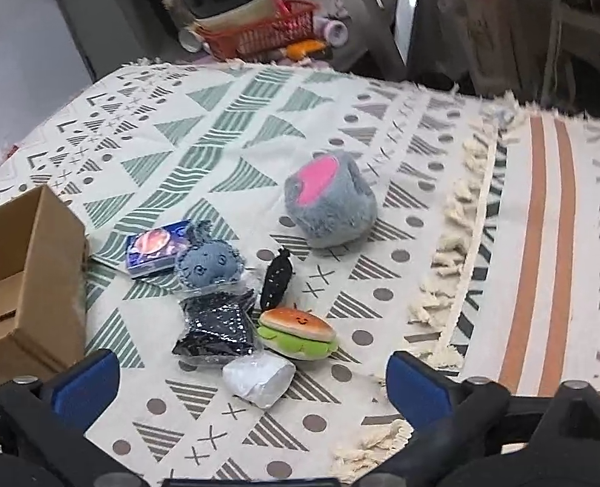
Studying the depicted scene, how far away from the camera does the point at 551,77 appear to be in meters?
0.731

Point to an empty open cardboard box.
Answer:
(2, 295)

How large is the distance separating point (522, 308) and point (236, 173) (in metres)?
0.342

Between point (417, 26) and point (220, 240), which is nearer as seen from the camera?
point (220, 240)

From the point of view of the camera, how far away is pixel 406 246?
41.2cm

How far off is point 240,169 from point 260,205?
7.7 centimetres

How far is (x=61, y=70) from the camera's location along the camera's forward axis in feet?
5.111

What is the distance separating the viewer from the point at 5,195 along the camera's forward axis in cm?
60.7

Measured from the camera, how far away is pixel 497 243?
38.9 cm

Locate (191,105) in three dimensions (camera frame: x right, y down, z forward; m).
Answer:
(-0.159, -0.208, 0.642)

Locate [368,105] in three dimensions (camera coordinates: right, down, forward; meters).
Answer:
(0.088, -0.174, 0.551)

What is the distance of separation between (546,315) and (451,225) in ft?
0.438

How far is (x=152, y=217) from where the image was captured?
477 millimetres

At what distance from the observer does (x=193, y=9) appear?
2.229 ft

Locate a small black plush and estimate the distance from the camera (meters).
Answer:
(276, 278), 0.363 meters

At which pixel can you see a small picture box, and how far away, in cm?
[157, 246], 41.7 cm

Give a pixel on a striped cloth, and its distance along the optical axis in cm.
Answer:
(535, 234), 38.3 cm

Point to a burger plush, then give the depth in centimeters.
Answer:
(296,331), 31.9 centimeters

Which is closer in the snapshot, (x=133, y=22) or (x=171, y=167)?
(x=171, y=167)

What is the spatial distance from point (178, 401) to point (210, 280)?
113 mm

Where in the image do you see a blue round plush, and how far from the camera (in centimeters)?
(208, 265), 39.8 centimeters

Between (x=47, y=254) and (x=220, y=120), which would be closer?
(x=47, y=254)

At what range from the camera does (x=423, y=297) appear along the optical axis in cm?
36.1
